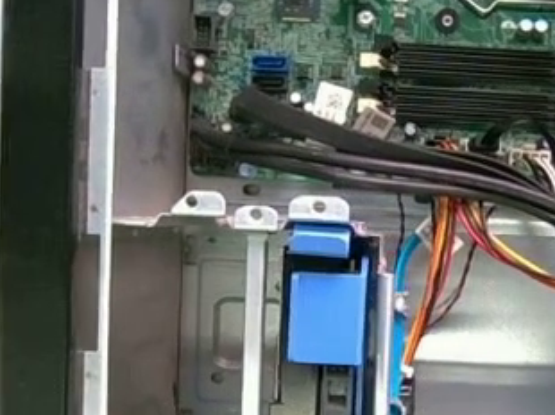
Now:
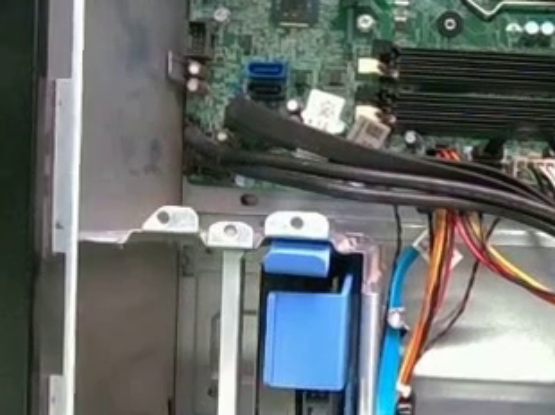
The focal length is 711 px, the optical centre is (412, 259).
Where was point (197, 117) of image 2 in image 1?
[202, 108]
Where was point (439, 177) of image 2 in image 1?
[442, 167]
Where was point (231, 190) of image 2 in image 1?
[234, 180]
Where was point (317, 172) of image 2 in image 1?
[324, 161]
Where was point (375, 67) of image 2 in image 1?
[376, 61]
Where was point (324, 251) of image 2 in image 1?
[345, 233]
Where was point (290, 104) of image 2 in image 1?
[294, 97]
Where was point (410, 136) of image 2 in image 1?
[410, 128]
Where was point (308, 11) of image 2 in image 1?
[310, 6]
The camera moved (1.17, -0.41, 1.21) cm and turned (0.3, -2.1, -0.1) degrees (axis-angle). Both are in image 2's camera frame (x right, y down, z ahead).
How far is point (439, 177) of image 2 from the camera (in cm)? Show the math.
Match in image 1: (442, 167)
Lens distortion: small
Without the rotation = (442, 167) rotated by (-0.3, 2.1, 0.1) degrees = (468, 171)
Parallax in x = 468 - 439 = 29 px
Pixels from centre = 468 - 412 = 56 px
Depth = (focal length * move right - pixels from centre * move ahead) / parallax = (711 * 1.17 - 56 * 1.21) / 29 = (831.87 - 67.76) / 29 = 764.11 / 29 = 26.3 cm
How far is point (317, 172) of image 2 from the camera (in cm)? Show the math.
Match in image 1: (324, 161)
Lens distortion: small
Without the rotation = (324, 161) rotated by (-0.3, 2.1, 0.1) degrees = (351, 165)
Parallax in x = 351 - 317 = 34 px
Pixels from centre = 351 - 412 = -61 px
Depth = (focal length * move right - pixels from centre * move ahead) / parallax = (711 * 1.17 - (-61) * 1.21) / 34 = (831.87 - (-73.81)) / 34 = 905.68 / 34 = 26.6 cm
